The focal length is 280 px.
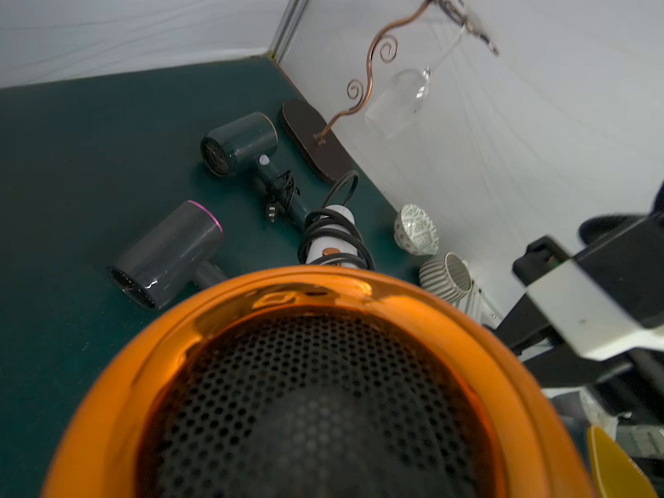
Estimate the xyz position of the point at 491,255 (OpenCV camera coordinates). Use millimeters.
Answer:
(390, 13, 722)

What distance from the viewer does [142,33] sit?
410mm

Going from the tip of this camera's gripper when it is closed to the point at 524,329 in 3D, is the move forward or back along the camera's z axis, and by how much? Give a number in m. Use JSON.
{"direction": "forward", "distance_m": 0.094}

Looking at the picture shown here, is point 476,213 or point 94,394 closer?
point 94,394

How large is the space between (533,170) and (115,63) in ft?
2.544

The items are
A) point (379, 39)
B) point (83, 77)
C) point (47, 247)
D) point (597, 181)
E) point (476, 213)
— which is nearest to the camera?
point (47, 247)

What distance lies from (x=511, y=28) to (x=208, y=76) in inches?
21.87

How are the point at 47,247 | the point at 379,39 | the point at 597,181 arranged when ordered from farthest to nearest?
1. the point at 597,181
2. the point at 379,39
3. the point at 47,247

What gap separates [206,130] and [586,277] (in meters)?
0.516

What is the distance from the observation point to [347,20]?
0.598m

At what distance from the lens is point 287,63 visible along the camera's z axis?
701 millimetres

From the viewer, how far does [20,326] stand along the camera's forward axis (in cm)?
25.1

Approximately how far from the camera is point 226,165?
41.2 centimetres

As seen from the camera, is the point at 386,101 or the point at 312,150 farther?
the point at 312,150

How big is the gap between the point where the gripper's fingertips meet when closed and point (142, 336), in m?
0.057

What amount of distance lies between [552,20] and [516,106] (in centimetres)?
12.4

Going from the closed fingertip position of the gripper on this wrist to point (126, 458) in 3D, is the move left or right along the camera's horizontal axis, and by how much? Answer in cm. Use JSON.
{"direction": "left", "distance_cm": 3.1}

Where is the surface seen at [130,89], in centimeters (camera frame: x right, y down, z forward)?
(-32.0, -23.8, 41.5)

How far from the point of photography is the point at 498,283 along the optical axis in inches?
29.60

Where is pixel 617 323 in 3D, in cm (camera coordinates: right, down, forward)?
(10.9, 2.7, 11.6)

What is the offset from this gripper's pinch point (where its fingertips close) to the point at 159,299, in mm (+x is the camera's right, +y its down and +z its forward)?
(-171, 1, 181)

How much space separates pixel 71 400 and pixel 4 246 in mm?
164

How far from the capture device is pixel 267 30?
0.631 meters

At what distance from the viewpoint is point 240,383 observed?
0.067 metres

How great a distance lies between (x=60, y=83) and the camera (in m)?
0.356

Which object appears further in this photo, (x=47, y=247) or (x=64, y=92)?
(x=64, y=92)

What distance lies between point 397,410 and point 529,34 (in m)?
0.653
